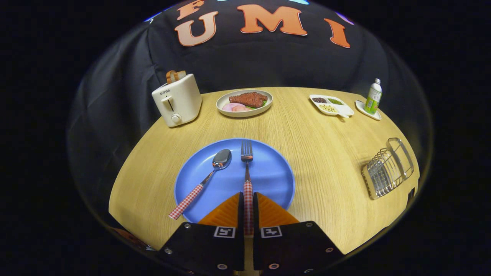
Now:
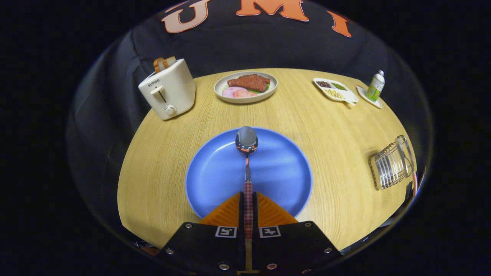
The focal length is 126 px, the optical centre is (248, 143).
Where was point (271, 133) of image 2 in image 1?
[258, 144]
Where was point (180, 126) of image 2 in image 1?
[183, 133]
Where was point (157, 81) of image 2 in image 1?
[168, 91]
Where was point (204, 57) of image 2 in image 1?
[212, 74]
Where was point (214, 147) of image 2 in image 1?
[208, 153]
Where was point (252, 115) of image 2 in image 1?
[245, 128]
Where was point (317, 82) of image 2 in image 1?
[312, 99]
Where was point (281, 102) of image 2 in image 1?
[274, 116]
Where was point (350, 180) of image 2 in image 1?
[337, 189]
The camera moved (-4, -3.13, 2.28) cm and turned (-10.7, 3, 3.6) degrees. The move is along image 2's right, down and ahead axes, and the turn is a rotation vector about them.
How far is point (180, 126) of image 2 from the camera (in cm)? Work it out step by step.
Match in image 1: (183, 133)
Lens distortion: too large to triangulate
Depth by eye ≈ 32.1 cm
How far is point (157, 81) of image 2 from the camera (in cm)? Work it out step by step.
Match in image 1: (168, 91)
Lens distortion: too large to triangulate
Depth by eye ≈ 21.7 cm
